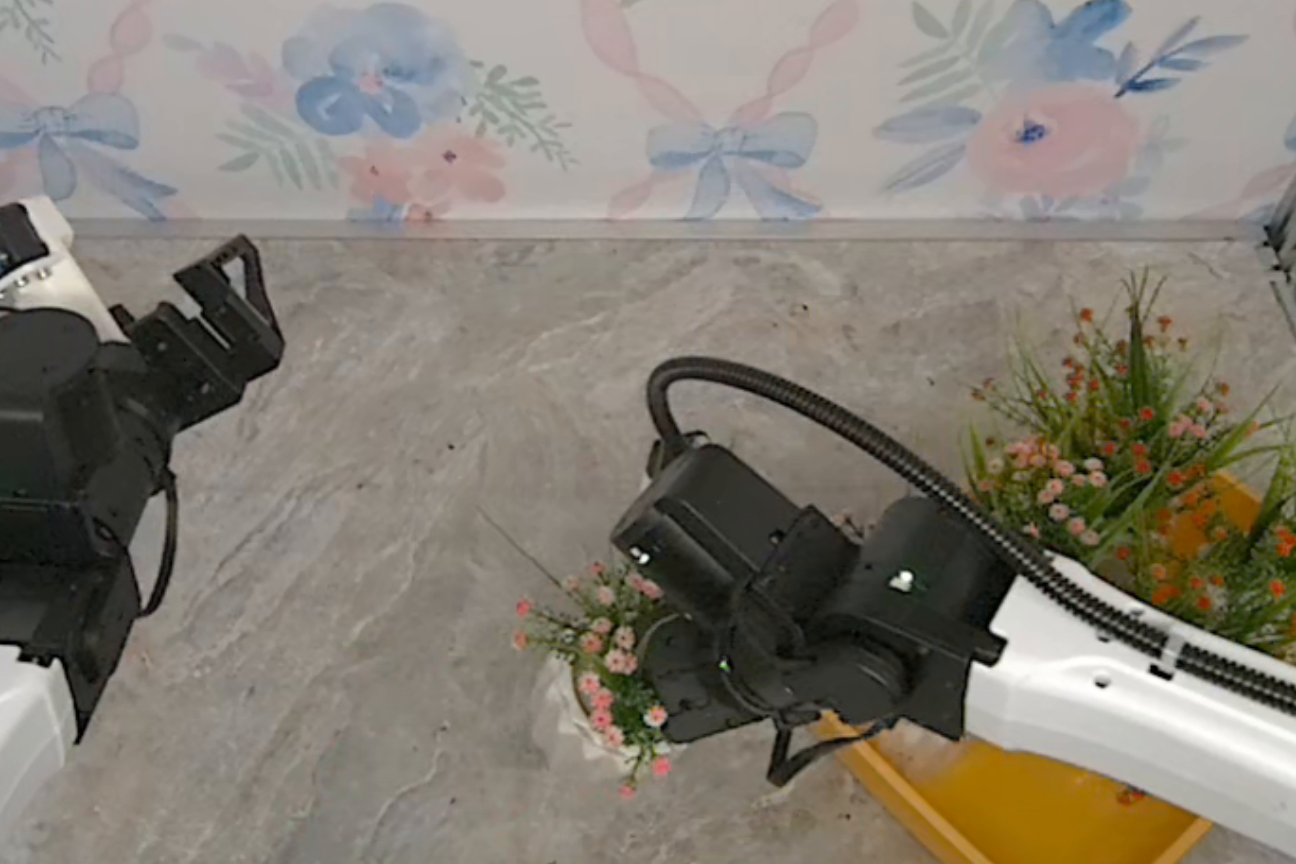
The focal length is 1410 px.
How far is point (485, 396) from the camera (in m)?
1.12
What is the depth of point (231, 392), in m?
0.72
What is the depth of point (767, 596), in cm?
57.6
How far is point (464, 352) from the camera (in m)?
1.15
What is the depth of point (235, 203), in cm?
124.1
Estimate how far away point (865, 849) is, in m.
0.89
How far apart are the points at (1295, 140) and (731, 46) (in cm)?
49.7
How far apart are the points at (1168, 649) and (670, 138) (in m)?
0.77
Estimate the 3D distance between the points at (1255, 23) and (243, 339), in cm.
85.3
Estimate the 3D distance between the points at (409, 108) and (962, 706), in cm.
77.7
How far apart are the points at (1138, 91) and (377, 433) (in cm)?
67.9
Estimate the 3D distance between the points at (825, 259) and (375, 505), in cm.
44.6
